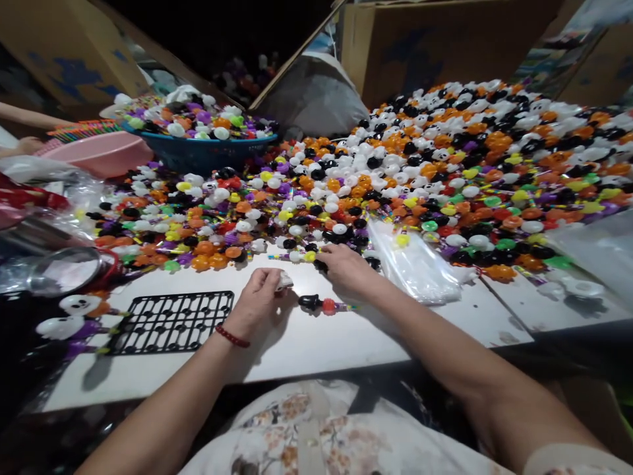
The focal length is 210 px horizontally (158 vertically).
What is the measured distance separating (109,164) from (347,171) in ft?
2.704

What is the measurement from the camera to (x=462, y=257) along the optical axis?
1.486 feet

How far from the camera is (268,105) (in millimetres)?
691

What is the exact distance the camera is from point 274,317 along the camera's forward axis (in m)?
0.384

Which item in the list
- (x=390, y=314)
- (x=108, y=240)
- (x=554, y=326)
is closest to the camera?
(x=390, y=314)

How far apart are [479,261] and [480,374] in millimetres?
296

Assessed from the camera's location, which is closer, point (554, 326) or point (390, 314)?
point (390, 314)

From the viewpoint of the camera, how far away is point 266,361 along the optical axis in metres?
0.334

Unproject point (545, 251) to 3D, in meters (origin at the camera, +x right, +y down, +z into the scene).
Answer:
(0.436, 0.036, 0.413)

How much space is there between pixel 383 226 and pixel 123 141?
37.04 inches

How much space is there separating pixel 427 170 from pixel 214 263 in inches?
23.79

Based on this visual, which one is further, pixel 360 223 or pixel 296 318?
pixel 360 223

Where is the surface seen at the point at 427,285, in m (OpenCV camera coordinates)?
(0.210, 0.121, 0.401)

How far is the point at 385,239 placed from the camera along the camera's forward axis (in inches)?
19.41

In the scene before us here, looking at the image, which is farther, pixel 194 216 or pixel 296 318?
pixel 194 216

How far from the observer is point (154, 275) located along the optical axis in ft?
1.514

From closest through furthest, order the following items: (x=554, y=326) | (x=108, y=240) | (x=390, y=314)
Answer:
(x=390, y=314), (x=554, y=326), (x=108, y=240)

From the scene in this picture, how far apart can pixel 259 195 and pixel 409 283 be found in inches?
15.65

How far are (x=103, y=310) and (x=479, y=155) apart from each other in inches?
35.92

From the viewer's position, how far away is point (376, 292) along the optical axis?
1.048 feet

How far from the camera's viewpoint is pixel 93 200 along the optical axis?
0.586 m

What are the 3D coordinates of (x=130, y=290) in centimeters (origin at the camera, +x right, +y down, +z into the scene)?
(-40.6, 15.5, 44.2)

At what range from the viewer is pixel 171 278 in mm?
462
